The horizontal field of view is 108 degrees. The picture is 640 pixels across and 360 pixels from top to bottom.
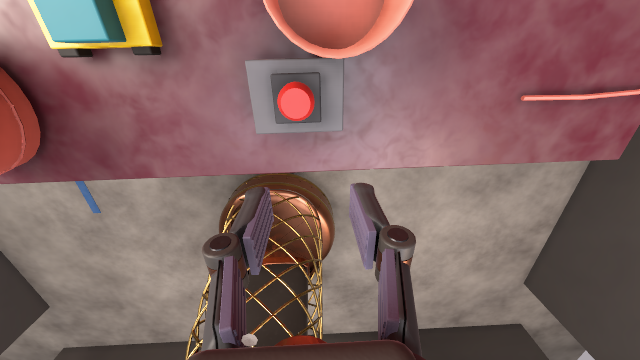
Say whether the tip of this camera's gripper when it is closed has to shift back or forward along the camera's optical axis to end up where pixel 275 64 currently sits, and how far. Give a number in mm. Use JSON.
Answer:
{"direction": "forward", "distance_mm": 102}

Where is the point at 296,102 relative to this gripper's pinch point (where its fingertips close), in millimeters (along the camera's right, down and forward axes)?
(-17, -93, 88)

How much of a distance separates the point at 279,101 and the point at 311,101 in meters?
0.03

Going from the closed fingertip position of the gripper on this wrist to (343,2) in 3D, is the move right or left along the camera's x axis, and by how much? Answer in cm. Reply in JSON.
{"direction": "right", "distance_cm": 3.0}

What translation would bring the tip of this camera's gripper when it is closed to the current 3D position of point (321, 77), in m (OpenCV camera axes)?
(0.007, -0.126, 0.109)

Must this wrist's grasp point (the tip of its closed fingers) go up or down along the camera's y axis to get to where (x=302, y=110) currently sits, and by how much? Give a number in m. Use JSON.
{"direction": "up", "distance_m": 0.087}

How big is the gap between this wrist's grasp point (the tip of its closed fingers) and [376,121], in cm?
21.8

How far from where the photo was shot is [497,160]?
0.35m

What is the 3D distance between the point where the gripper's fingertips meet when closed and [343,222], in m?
1.22

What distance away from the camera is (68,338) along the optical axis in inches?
67.94

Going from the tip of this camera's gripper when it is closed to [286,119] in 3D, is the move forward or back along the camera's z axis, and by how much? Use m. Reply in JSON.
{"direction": "forward", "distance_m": 0.120}

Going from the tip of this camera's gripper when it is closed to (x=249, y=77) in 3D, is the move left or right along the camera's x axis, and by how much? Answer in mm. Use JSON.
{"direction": "left", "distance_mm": 67}

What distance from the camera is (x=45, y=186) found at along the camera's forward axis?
3.788 feet

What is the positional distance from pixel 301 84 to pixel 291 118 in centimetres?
3.3

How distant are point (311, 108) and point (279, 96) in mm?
32

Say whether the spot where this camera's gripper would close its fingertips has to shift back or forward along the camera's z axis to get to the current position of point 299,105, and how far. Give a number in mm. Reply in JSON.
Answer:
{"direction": "forward", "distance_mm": 89}

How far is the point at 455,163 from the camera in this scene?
13.60 inches

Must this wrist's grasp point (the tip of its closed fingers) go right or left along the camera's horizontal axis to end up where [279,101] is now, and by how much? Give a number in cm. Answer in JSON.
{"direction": "left", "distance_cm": 3.3}

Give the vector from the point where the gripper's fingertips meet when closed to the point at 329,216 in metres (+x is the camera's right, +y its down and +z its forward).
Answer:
(0.049, 0.150, 0.963)

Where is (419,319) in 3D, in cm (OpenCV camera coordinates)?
(74.6, 104.6, 177.0)
